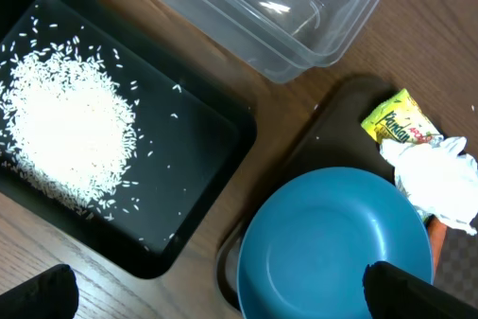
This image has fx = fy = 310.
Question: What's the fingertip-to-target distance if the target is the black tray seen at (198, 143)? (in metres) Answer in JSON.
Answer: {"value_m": 0.239}

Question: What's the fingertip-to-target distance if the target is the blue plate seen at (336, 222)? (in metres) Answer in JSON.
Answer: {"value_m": 0.280}

